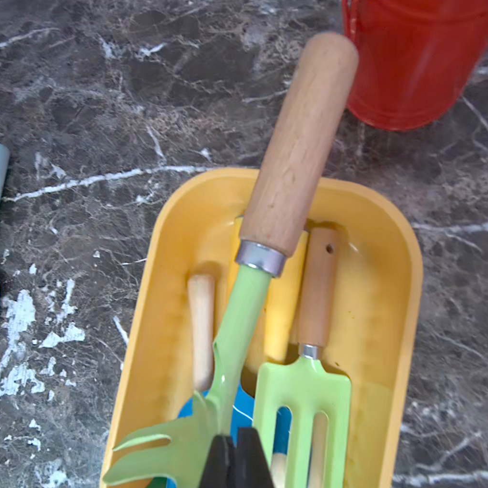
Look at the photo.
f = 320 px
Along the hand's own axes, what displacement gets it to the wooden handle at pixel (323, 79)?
3.1 centimeters right, 9.3 centimeters up, 7.5 centimeters forward
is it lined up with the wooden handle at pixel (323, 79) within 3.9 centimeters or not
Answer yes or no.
no
